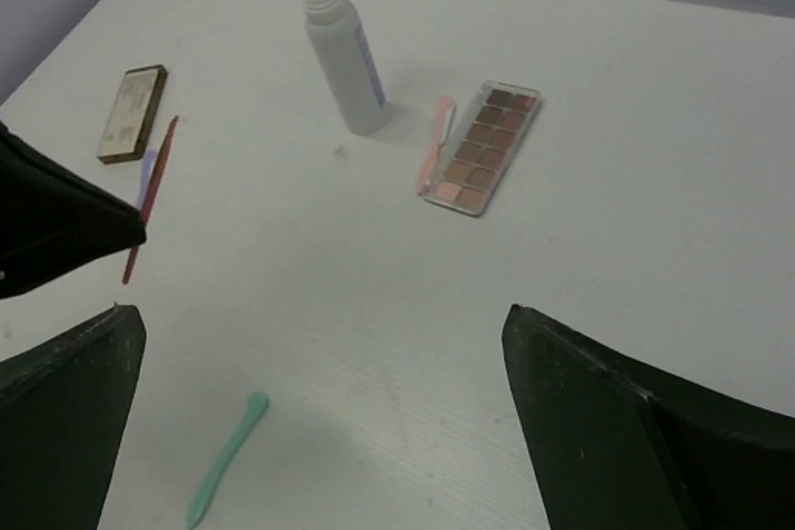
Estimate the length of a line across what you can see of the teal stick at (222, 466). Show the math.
Real size: about 10.6 cm
Opposite edges: (187, 529), (264, 393)
Size in pixels = sqrt((264 - 187)^2 + (529 - 393)^2) = 156 px
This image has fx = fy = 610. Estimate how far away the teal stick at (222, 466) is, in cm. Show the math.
Depth = focal length * real size / size in pixels = 610 * 10.6 / 156 = 41.4 cm
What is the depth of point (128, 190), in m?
0.619
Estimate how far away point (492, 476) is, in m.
0.383
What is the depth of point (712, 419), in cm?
7.4
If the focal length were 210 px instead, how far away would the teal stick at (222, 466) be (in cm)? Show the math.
Depth = focal length * real size / size in pixels = 210 * 10.6 / 156 = 14.3 cm
